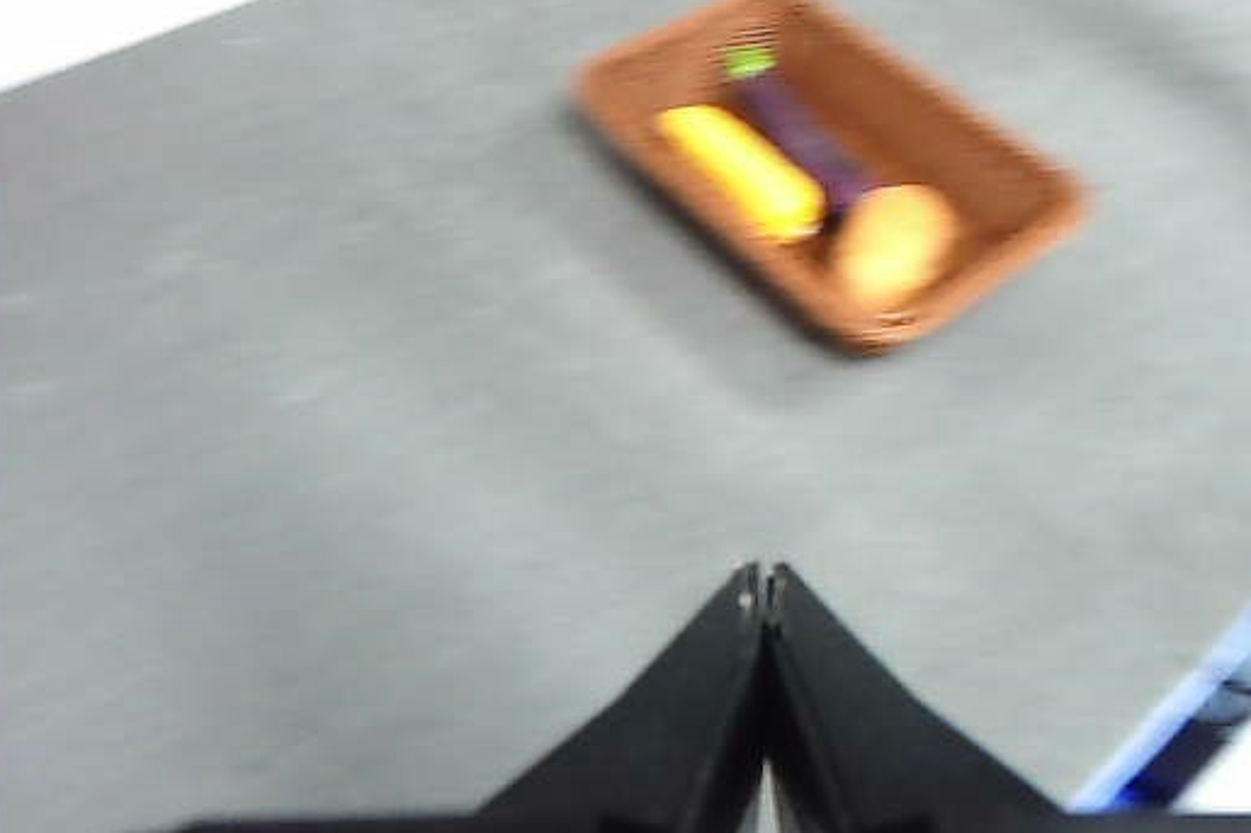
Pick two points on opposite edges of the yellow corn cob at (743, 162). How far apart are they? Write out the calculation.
True size ≈ 11.2 cm
Opposite edges: (688, 107), (813, 232)
Apparent size = √((813 - 688)² + (232 - 107)²) = 177 px
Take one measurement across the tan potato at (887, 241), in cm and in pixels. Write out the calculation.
True size ≈ 6.5 cm
Opposite edges: (846, 217), (940, 271)
Apparent size = √((940 - 846)² + (271 - 217)²) = 108 px
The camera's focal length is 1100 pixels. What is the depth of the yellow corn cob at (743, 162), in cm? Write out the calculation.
Depth = focal length · true size / apparent size = 1100 · 11.2 / 177 = 69.6 cm
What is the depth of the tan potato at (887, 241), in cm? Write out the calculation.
Depth = focal length · true size / apparent size = 1100 · 6.5 / 108 = 66.2 cm
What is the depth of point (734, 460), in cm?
59.1
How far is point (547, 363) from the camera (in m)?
0.62
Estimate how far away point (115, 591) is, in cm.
52.7
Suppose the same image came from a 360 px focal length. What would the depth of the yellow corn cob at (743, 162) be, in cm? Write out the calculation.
Depth = focal length · true size / apparent size = 360 · 11.2 / 177 = 22.8 cm
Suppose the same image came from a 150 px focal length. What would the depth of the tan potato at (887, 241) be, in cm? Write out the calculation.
Depth = focal length · true size / apparent size = 150 · 6.5 / 108 = 9.0 cm
